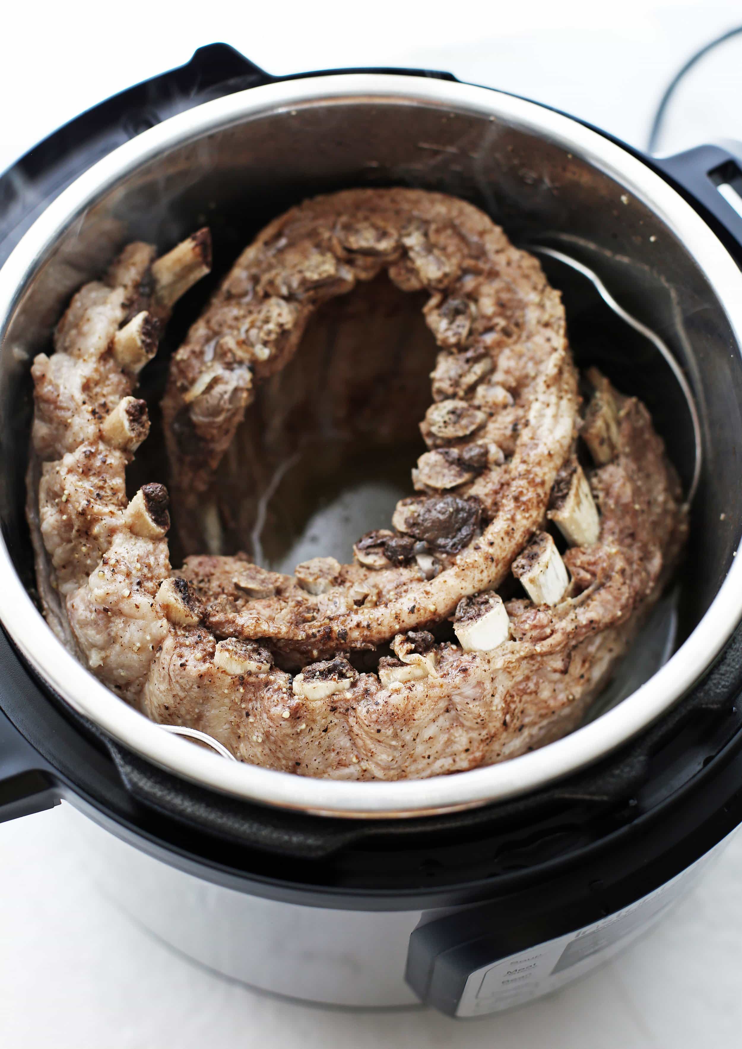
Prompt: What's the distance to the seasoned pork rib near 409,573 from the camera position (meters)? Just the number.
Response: 0.47

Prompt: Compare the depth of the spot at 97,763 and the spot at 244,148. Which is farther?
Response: spot at 244,148

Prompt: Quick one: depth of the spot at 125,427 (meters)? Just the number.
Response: 0.47

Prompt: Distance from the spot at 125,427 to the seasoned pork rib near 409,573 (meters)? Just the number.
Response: 0.10

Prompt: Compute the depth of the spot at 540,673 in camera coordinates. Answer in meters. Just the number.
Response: 0.45

